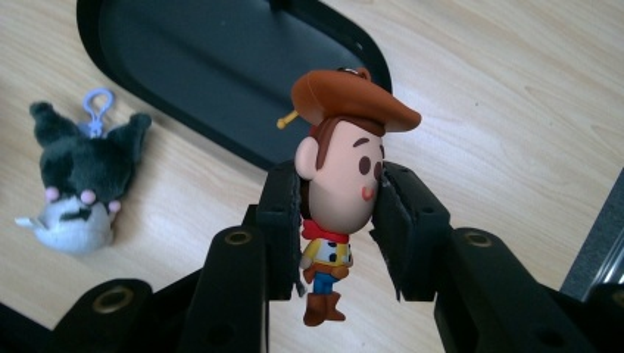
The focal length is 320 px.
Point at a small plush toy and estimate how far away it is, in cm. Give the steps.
Location: (87, 163)
Edge pixels: (73, 253), (88, 135)
Size in the image = √((88 − 73)² + (253 − 135)²) = 119 px
Actual size ≈ 9.9 cm
Depth = focal length × actual size / size in the image = 320 × 9.9 / 119 = 26.6 cm
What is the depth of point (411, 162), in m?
0.308
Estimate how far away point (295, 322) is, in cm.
30.3
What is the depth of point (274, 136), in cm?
30.4
